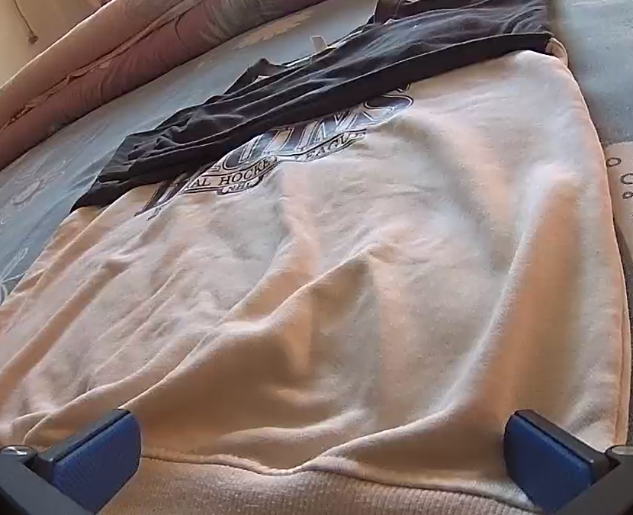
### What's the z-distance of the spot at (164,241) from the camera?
Around 0.346 m.

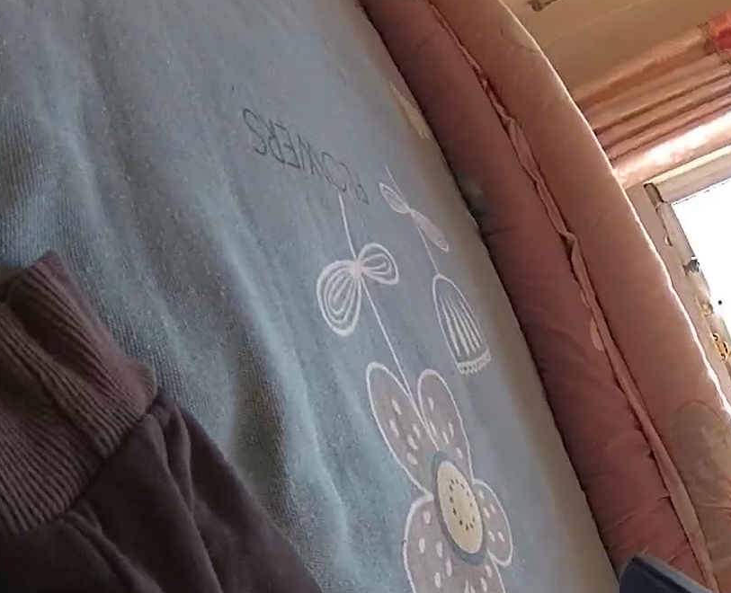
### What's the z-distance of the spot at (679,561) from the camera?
Around 0.662 m.

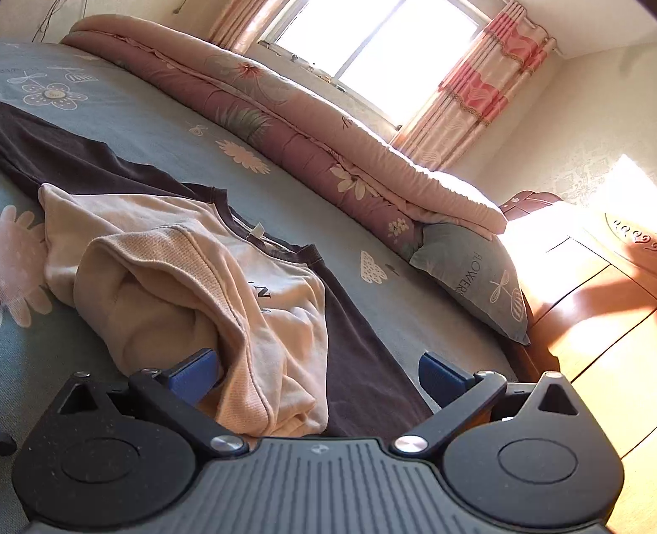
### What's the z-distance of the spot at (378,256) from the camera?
Around 0.706 m.

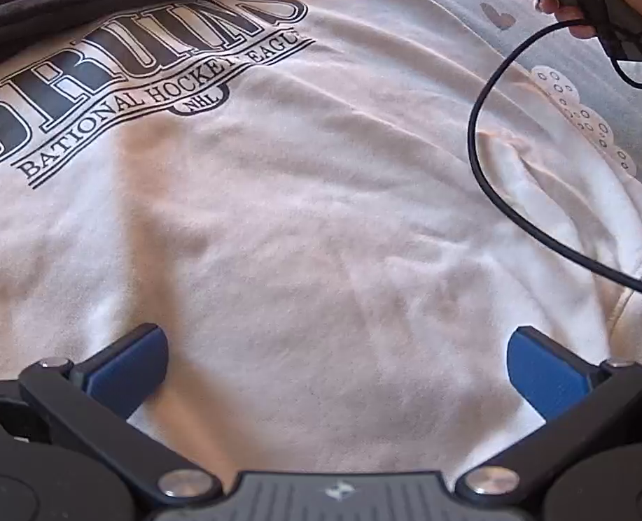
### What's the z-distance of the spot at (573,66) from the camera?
Around 0.387 m.

